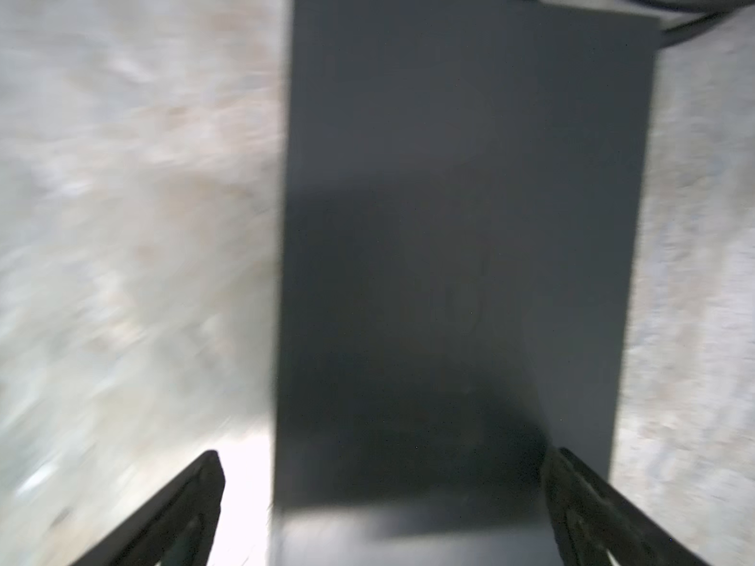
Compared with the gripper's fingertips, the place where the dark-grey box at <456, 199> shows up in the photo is higher.
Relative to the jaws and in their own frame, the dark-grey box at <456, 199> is 3 cm right, 6 cm up and 5 cm forward.
